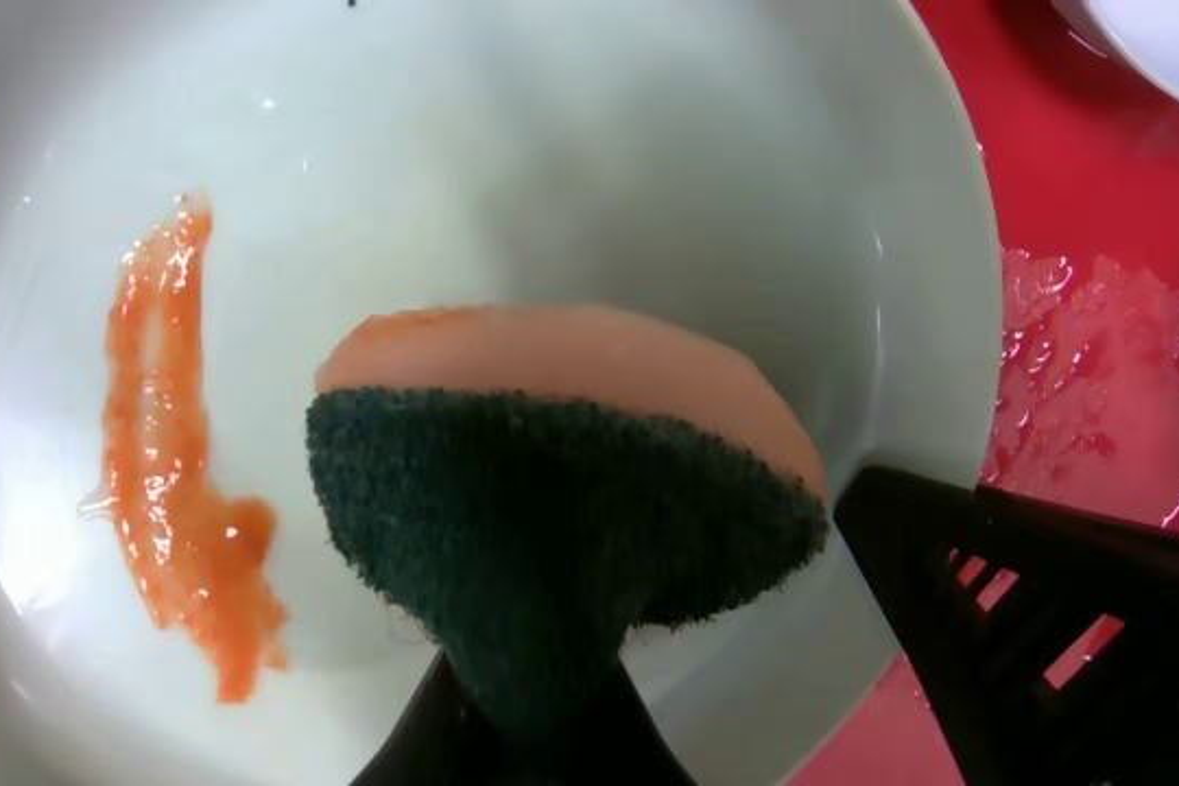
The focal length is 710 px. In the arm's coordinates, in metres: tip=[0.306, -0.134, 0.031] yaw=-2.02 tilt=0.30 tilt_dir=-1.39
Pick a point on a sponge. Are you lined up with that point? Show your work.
Sponge: at (564, 514)
Spot straight below the gripper: (474, 513)
Offset right in the image: about -0.001 m
Offset up in the image: about 0.028 m
Image right, in the arm's axes = (cos(yaw), sin(yaw)) = (cos(-2.02), sin(-2.02)) = (-0.434, -0.901)
Image up, in the arm's axes = (-sin(yaw), cos(yaw)) = (0.901, -0.434)
Move = offset right * image right + offset up * image up = -0.001 * (-0.434, -0.901) + 0.028 * (0.901, -0.434) = (0.026, -0.011) m
New position = tip + move = (0.306, -0.134) + (0.026, -0.011) = (0.332, -0.145) m
Length of the move = sqrt(0.026^2 + (-0.011)^2) = 0.028 m
Lined up (within 0.02 m)? 0.028 >= 0.02, so no
